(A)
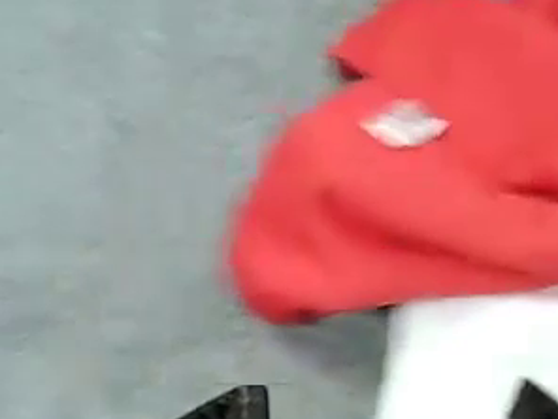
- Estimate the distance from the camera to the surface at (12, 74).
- 32.9 centimeters
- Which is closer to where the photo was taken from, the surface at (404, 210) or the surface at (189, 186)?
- the surface at (404, 210)
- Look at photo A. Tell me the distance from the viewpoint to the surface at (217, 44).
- 32.1 centimeters
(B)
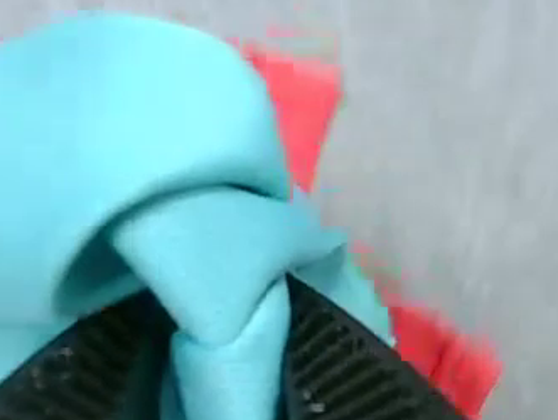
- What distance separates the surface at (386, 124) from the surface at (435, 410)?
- 19.7 centimeters
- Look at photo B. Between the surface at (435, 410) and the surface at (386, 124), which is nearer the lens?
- the surface at (435, 410)
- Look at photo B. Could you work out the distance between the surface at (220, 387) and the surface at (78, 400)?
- 2.0 centimeters
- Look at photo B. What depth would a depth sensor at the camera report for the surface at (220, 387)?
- 10.7 centimeters
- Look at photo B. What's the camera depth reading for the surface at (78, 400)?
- 9.6 centimeters
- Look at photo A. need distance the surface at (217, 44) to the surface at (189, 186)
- 5.9 centimeters
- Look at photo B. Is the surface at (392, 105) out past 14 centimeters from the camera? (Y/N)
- Y
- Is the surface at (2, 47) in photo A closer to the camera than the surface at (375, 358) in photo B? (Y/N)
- N
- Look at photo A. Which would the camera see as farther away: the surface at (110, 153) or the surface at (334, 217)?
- the surface at (110, 153)
